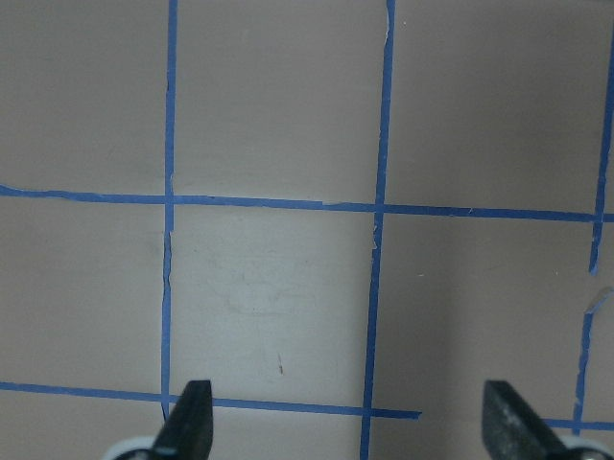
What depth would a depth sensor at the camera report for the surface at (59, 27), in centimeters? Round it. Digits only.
50
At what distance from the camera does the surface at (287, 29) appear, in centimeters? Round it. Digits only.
49
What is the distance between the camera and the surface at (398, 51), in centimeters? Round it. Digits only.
49
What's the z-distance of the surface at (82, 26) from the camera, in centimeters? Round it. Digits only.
50
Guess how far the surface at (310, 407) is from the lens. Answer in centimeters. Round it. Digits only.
53
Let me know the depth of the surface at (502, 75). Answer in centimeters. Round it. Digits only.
48
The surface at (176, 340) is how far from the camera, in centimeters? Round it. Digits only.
53
